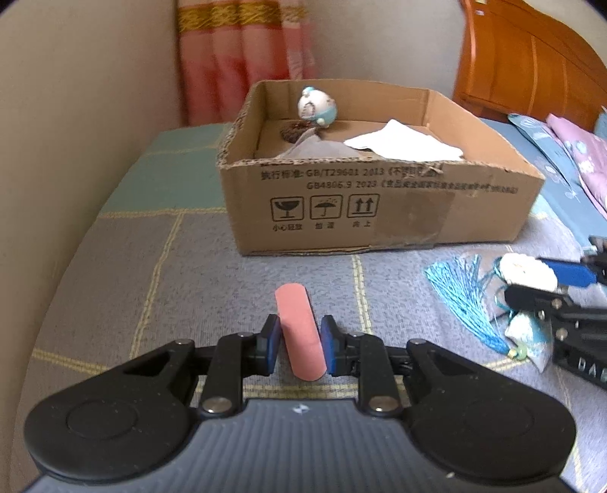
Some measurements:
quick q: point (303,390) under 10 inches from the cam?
yep

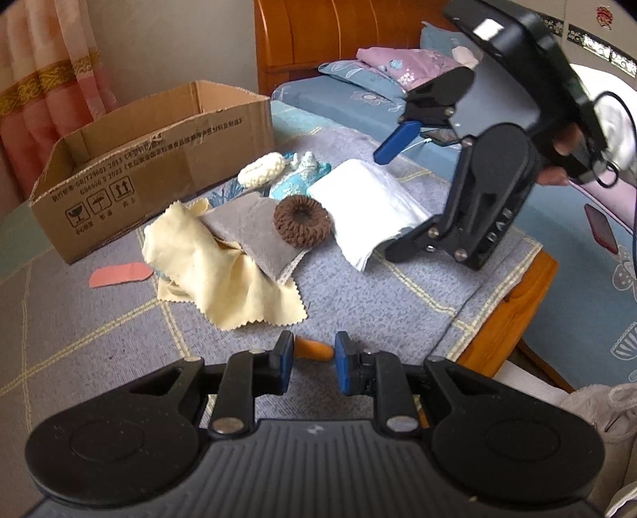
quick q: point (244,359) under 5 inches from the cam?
yep

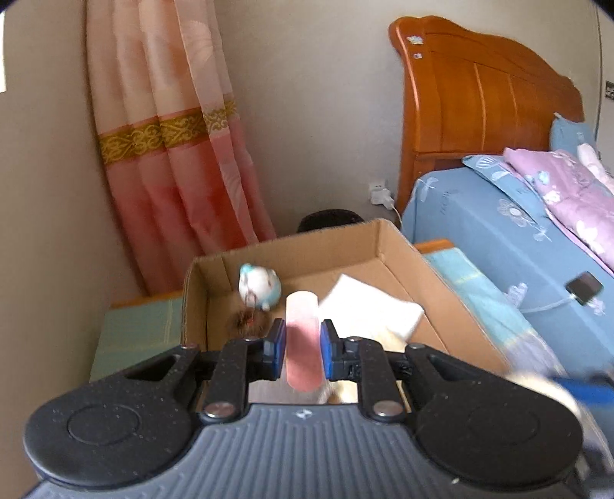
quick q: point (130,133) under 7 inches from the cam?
nope

